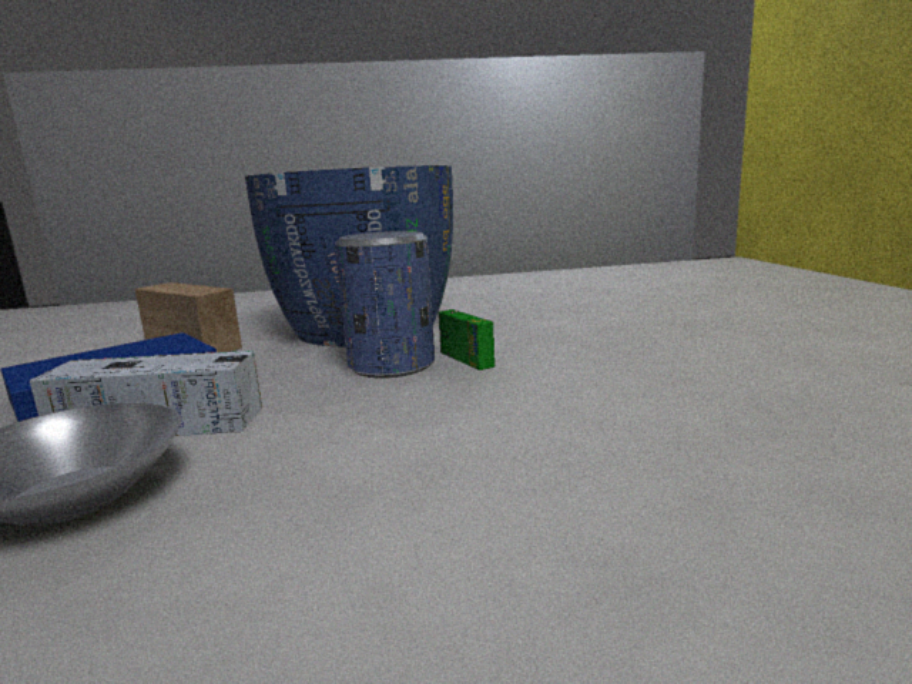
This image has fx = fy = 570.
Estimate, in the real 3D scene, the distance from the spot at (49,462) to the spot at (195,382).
8.6cm
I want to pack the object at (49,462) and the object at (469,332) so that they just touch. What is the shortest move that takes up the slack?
22.2cm
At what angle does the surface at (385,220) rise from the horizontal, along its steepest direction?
87°
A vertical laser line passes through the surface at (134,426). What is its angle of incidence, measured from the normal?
45°
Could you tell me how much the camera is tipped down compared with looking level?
15°
